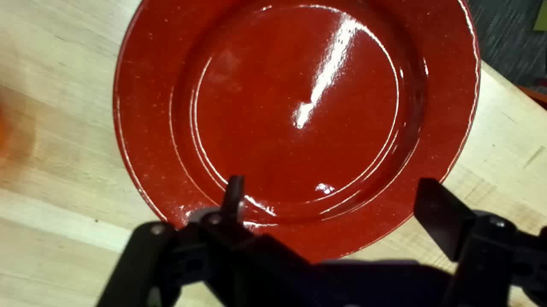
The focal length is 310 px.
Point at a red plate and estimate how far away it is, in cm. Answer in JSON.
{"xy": [295, 140], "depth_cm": 23.9}
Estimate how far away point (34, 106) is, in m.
0.211
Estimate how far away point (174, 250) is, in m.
0.103
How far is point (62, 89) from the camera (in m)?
0.209
